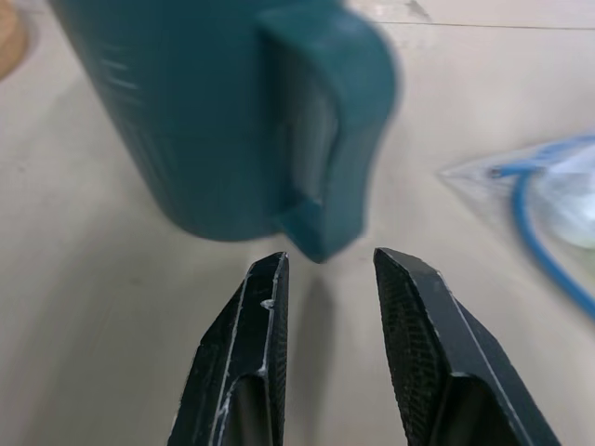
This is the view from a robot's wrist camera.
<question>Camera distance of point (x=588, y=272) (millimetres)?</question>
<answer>About 120 mm.</answer>
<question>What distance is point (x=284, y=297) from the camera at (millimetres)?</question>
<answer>About 80 mm.</answer>
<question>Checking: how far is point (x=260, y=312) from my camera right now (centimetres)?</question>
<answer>About 6.9 cm.</answer>
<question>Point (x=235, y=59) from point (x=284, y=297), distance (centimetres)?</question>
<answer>About 5.1 cm.</answer>
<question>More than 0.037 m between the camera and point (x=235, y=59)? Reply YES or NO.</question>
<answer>YES.</answer>
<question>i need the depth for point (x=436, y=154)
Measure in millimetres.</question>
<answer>About 151 mm.</answer>
